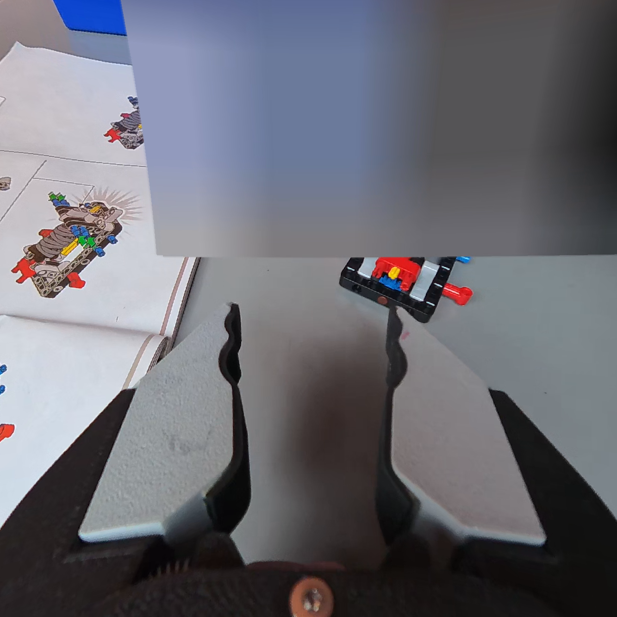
The model at (402, 283): less than 100 mm from camera?
No.
Compute the depth of the spot at (192, 519) in camera coordinates. Use millimetres. No need to be exact.
About 62 mm from the camera.
Please estimate how far the model at (402, 283) lies from the spot at (269, 300). Use millimetres. No need to be exact.
My estimate is 74 mm.
